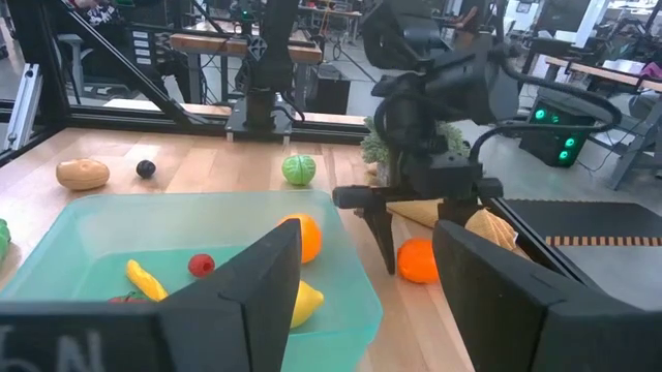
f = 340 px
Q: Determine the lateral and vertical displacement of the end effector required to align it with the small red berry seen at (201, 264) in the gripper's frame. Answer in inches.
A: left: 5.5; down: 5.4
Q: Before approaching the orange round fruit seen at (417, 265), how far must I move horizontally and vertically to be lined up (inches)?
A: right: 3.2; down: 5.9
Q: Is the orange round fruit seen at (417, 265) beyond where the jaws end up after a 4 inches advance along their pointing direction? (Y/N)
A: Y
